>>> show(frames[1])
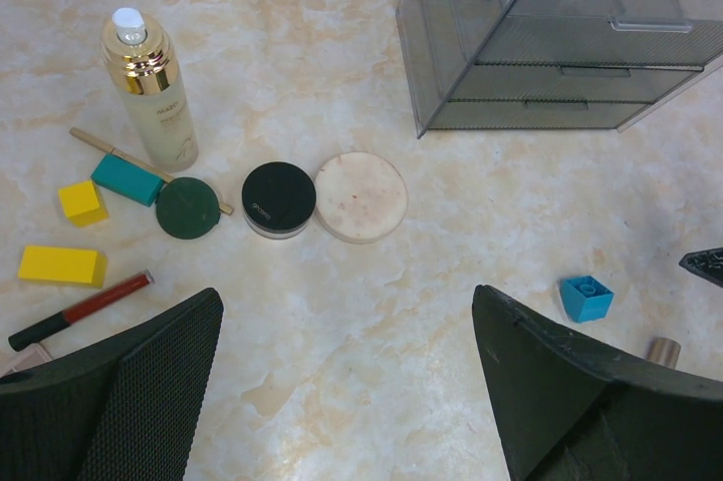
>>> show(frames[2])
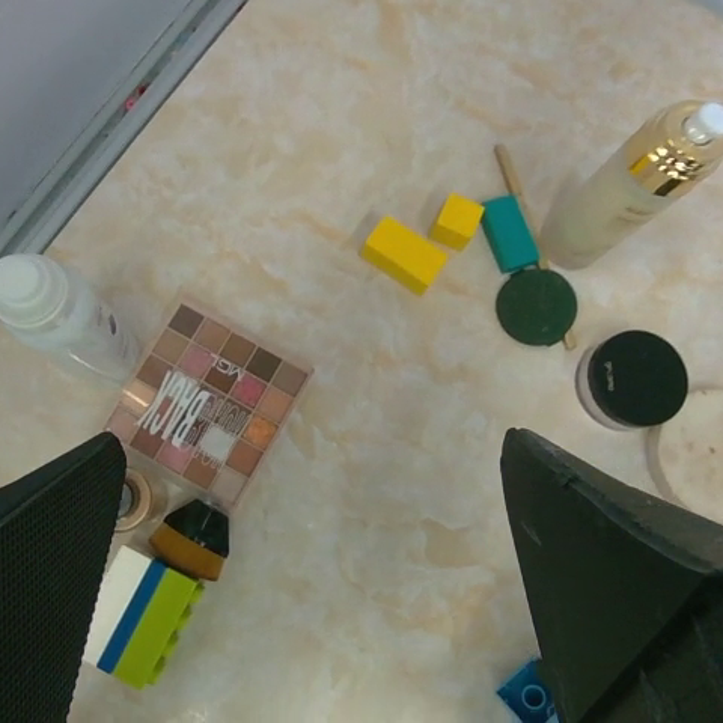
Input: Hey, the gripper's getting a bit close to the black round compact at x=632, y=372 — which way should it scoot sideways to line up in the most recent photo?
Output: Right
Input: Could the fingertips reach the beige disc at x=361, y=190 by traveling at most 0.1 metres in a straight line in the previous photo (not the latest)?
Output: No
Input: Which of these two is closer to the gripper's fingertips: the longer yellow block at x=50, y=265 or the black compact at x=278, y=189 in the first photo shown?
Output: The black compact
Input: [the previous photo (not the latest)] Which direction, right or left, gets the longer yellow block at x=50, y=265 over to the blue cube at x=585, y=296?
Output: Right
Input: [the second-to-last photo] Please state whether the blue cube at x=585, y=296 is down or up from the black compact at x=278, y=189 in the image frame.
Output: Down
